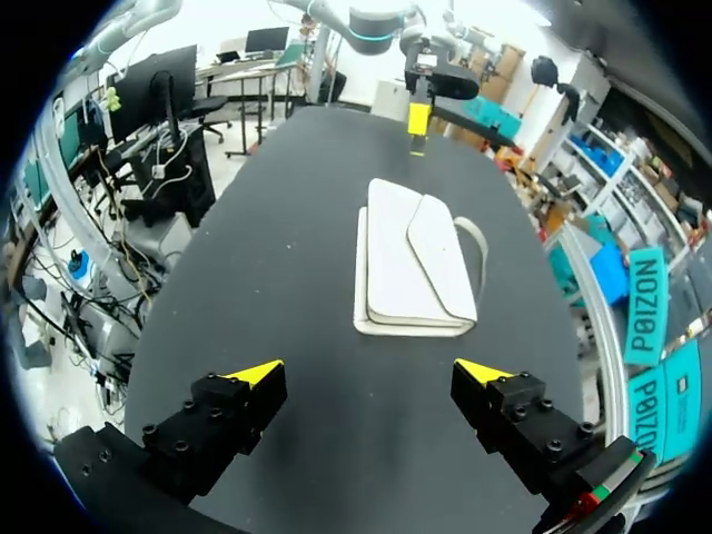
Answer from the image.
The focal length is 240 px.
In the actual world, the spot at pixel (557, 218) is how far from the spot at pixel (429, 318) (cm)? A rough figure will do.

231 cm

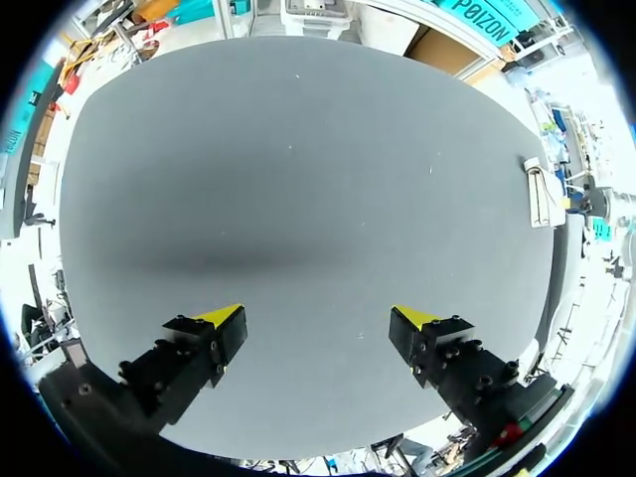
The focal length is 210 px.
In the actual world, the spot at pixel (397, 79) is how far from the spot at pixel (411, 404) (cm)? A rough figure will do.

52 cm

